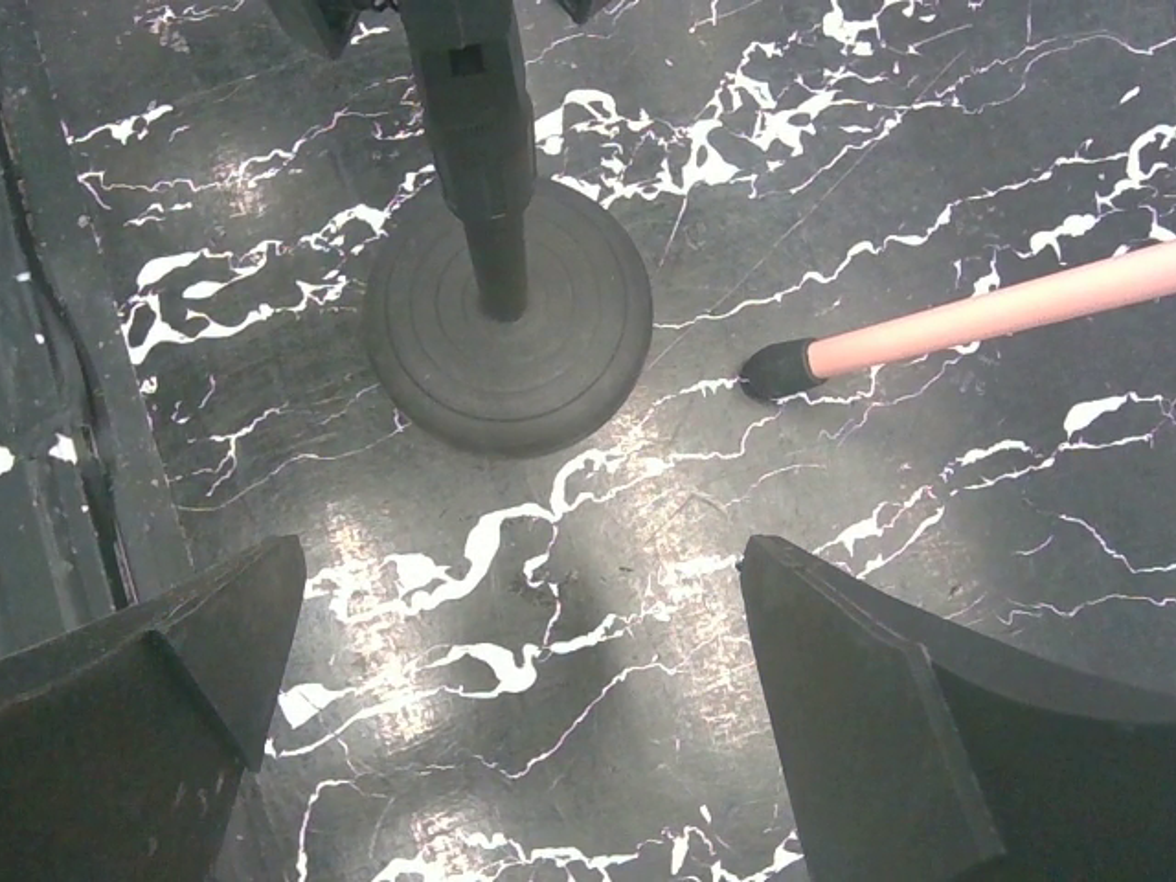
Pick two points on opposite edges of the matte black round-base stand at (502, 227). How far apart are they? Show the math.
True span: about 9.3 cm
Edges: (397, 215), (630, 242)
Span in the image = sqrt((630 - 397)^2 + (242 - 215)^2) = 235 px
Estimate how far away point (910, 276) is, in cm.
30.9
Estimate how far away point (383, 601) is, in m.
0.295
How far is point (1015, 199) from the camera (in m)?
0.313
